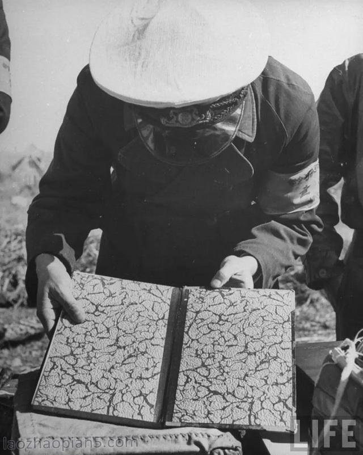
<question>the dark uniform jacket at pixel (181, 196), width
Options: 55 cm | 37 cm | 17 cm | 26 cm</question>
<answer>55 cm</answer>
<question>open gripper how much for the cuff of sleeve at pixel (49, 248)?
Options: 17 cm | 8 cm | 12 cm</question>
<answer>12 cm</answer>
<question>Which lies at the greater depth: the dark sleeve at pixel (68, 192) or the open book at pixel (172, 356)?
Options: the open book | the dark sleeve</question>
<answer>the dark sleeve</answer>
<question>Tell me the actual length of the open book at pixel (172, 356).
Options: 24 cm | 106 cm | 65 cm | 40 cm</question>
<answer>40 cm</answer>
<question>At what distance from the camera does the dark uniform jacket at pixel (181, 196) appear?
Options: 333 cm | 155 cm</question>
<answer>155 cm</answer>
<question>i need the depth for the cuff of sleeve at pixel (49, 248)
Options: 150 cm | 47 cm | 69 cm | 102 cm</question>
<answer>150 cm</answer>
